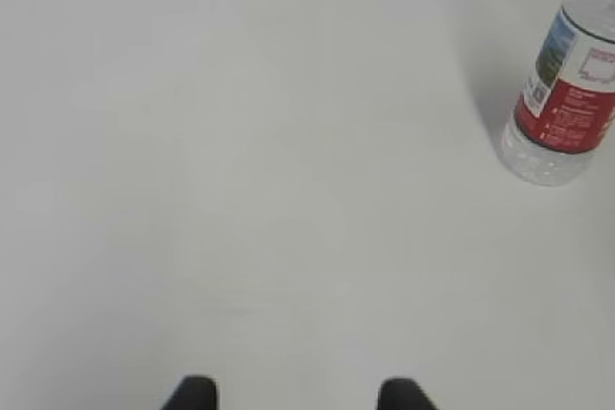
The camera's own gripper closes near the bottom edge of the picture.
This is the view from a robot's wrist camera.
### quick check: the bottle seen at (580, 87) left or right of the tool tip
right

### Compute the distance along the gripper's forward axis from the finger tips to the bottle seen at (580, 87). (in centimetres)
32.6 centimetres

